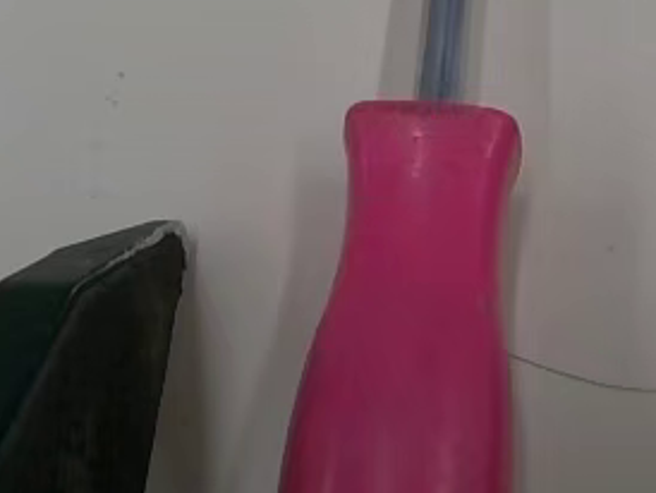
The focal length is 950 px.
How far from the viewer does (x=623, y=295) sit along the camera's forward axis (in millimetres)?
100

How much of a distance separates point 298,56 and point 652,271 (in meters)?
0.05

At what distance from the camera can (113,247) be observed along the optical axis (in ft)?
0.30

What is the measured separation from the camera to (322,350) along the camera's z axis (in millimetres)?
89

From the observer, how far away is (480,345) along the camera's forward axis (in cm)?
8.6

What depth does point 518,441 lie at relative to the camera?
0.323 ft

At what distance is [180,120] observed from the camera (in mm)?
114

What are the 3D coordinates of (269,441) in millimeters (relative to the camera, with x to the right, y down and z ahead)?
(-6, 20, 101)

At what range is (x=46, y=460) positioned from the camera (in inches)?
2.75

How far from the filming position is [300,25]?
0.12m

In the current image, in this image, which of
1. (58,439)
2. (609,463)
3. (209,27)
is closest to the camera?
(58,439)

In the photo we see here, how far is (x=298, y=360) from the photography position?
10.3 cm

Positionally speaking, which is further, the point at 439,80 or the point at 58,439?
the point at 439,80

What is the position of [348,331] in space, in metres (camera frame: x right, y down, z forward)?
(0.002, 0.008, 0.088)

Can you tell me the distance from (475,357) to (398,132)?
0.02 m

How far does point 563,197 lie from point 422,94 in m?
0.02

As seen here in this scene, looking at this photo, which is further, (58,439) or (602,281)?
(602,281)

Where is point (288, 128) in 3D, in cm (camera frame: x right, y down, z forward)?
(-0.5, -1.4, 11.2)

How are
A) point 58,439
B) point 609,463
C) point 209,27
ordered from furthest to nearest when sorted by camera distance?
point 209,27, point 609,463, point 58,439

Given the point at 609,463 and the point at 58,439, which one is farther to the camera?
the point at 609,463

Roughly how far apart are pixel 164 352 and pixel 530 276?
3.9 centimetres

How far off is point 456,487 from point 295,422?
0.051 feet
